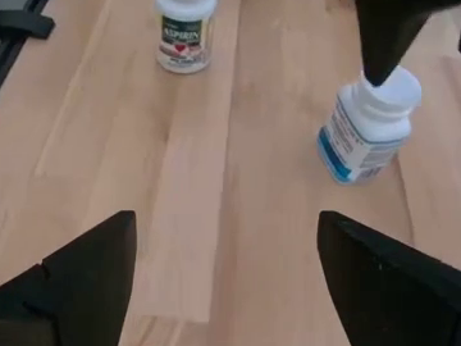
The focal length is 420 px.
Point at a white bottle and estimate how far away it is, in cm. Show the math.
Pixel: (365, 132)
Endpoints: (335, 107), (403, 140)
Span in pixels = √((403 − 335)² + (140 − 107)²) = 76 px
Real span ≈ 4.9 cm
Depth = focal length × real span ÷ span in pixels = 420 × 4.9 ÷ 76 = 27.1 cm
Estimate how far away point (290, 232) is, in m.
0.287
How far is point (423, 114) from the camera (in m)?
0.360
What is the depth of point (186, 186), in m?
0.305
